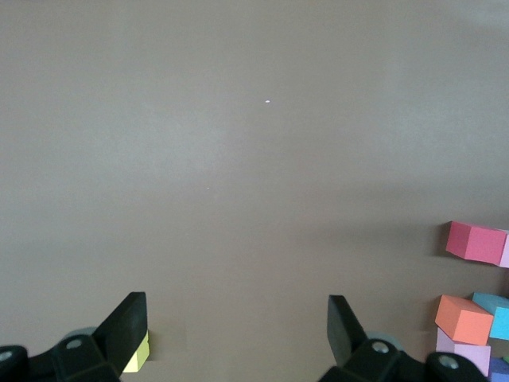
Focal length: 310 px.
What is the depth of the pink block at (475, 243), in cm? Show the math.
Actual size ≈ 6.0 cm
Edge pixels: (472, 259), (479, 226)
Size in pixels = √((479 - 472)² + (259 - 226)²) = 34 px
Depth = focal length × actual size / size in pixels = 310 × 6.0 / 34 = 54.7 cm
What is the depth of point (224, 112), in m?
0.595
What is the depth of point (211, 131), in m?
0.600
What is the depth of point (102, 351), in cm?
11.2
